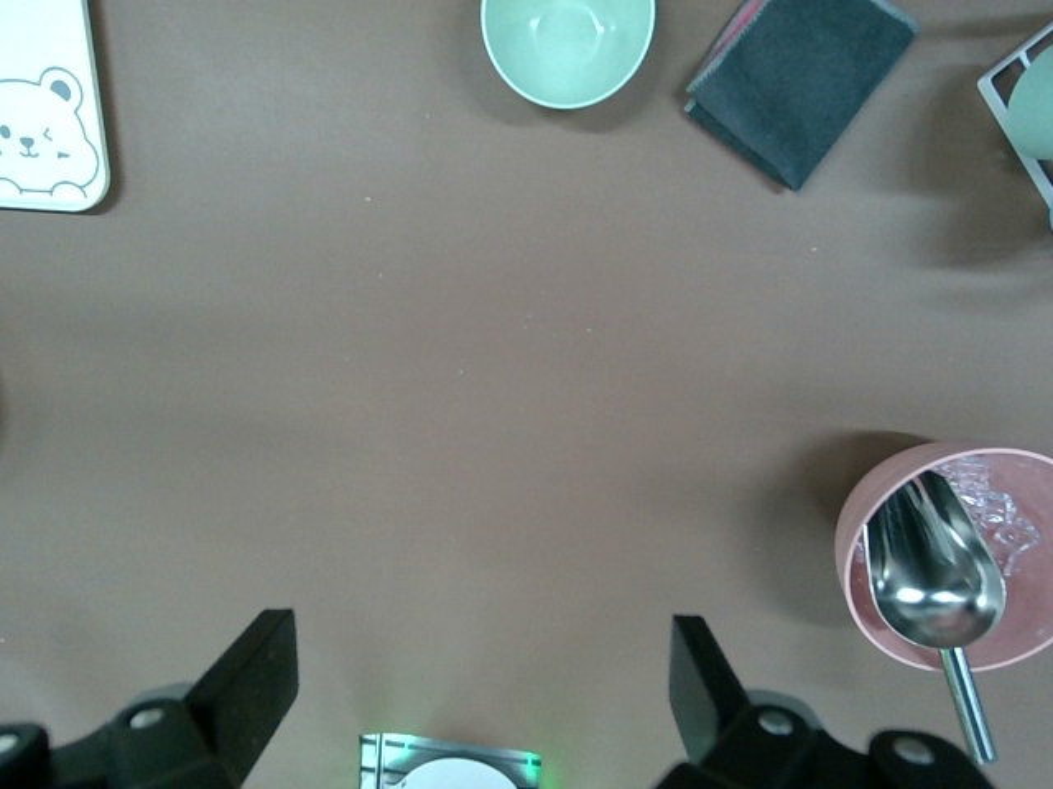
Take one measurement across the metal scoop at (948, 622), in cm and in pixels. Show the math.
True size: about 8.1 cm
Opposite edges: (915, 644), (1004, 587)
Apparent size = sqrt((1004 - 915)^2 + (644 - 587)^2) = 106 px
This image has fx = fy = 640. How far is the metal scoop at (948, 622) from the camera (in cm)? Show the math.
Distance from the camera = focal length * true size / apparent size = 640 * 8.1 / 106 = 48.9 cm
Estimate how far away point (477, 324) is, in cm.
55.5
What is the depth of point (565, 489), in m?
0.593
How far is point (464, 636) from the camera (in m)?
0.644
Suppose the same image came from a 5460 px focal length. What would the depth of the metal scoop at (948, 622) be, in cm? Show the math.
Distance from the camera = focal length * true size / apparent size = 5460 * 8.1 / 106 = 417.2 cm
